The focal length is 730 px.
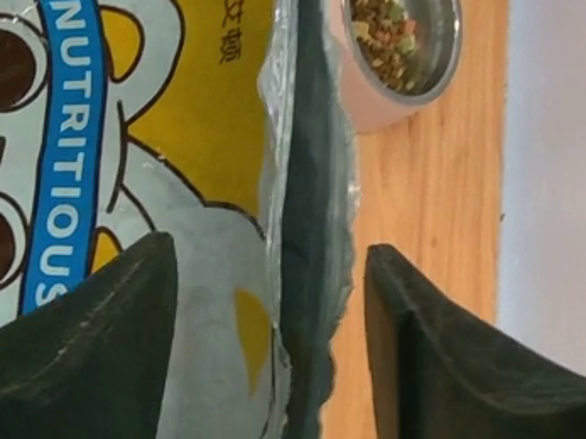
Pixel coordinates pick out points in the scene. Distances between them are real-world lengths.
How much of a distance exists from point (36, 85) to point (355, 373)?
1.351 ft

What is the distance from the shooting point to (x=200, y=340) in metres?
0.17

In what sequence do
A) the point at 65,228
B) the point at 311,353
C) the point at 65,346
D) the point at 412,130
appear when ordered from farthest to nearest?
the point at 412,130
the point at 65,228
the point at 311,353
the point at 65,346

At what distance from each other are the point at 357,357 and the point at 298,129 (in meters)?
0.44

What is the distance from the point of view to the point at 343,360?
54.9cm

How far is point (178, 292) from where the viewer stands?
6.81 inches

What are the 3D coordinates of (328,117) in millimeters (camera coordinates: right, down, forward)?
(7, -19, 135)

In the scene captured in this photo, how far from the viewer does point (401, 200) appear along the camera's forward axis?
0.59 metres

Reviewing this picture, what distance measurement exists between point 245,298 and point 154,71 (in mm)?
63

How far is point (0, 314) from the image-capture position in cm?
18.8

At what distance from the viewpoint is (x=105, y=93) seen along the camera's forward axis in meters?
0.18

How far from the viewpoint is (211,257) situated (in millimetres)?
171

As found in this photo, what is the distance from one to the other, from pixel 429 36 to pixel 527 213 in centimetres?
22.8

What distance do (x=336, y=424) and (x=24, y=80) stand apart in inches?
16.25

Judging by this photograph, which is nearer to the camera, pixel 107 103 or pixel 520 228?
pixel 107 103

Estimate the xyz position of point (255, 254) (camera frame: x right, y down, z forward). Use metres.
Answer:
(-0.008, 0.007, 0.162)

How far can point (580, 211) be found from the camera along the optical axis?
65.6 centimetres

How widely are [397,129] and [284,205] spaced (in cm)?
45.7

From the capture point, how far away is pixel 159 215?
7.01 inches

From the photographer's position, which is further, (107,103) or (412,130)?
(412,130)

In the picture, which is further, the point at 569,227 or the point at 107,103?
the point at 569,227

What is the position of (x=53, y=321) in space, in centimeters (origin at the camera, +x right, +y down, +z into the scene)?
(-3.4, 1.4, 10.4)

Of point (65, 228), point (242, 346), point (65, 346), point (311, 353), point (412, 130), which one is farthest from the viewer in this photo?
point (412, 130)
